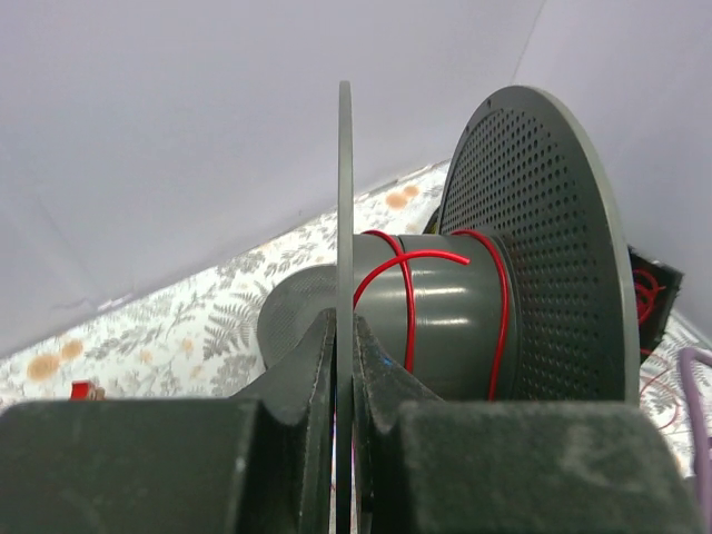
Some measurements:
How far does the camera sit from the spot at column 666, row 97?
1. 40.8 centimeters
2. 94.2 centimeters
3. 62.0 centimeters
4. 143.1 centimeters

3

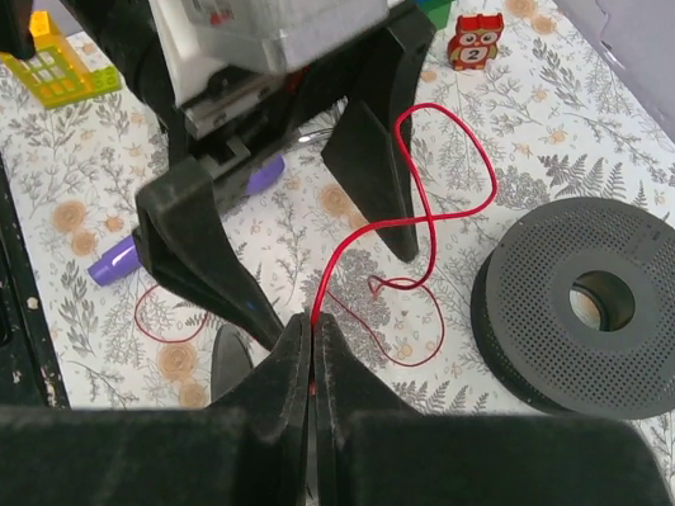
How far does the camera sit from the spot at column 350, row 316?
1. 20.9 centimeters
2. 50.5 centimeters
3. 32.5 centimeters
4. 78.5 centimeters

2

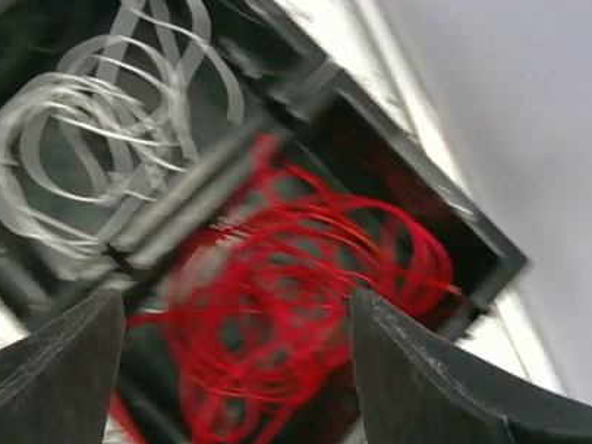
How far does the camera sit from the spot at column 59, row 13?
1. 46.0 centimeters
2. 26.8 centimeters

2

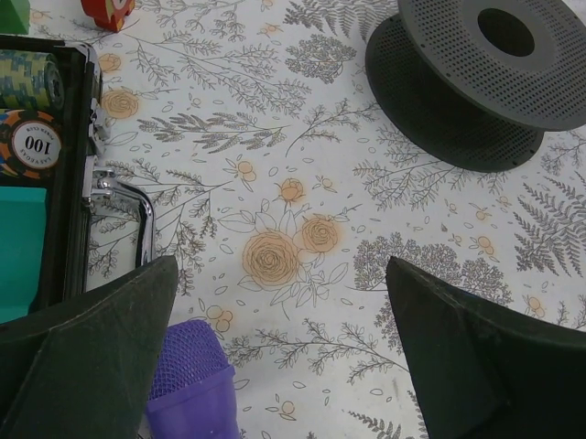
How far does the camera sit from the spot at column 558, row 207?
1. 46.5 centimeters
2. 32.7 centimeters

2

